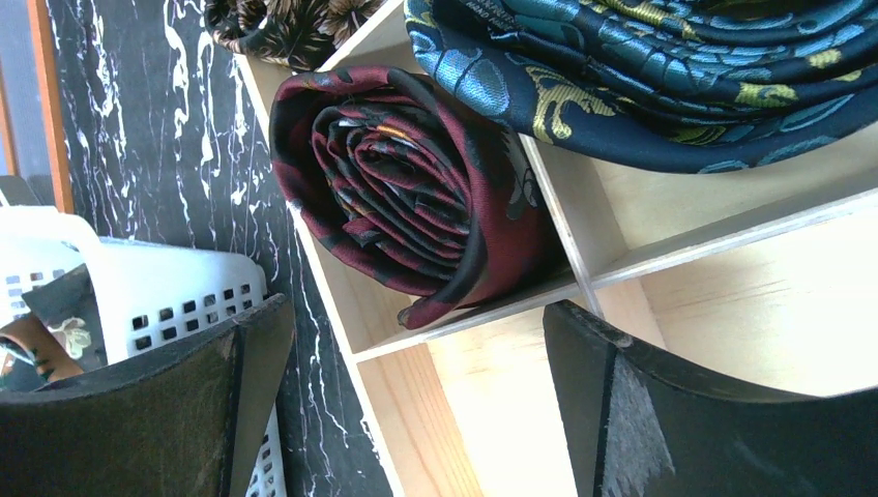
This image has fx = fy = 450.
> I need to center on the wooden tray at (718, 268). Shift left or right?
right
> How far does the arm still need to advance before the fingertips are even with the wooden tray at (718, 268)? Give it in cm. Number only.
0.6
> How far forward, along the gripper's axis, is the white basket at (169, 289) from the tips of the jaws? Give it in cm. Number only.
5.6
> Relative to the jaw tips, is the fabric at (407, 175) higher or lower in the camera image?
higher
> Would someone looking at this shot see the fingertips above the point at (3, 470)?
yes
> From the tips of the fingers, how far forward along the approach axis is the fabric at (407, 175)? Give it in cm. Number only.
2.2
